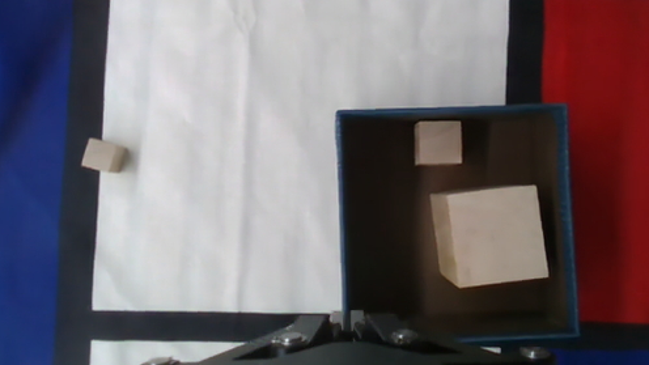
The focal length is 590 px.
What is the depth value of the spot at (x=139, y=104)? 43.6 cm
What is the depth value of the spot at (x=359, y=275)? 42.8 cm
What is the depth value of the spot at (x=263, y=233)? 43.4 cm
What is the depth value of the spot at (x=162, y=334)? 43.4 cm
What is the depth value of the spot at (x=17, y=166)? 43.5 cm
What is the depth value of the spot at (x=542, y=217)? 40.6 cm
